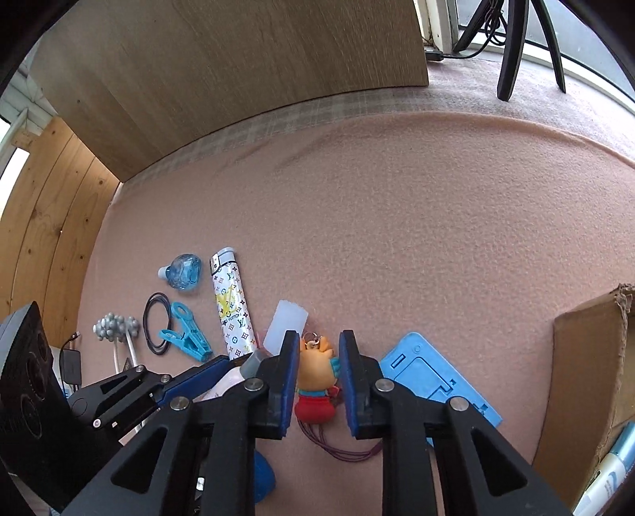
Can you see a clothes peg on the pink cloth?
Yes, a blue one
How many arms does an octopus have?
Eight
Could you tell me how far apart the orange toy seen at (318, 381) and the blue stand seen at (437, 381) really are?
5.9 cm
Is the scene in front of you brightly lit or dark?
Brightly lit
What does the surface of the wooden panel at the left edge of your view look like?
Planks with visible wood grain
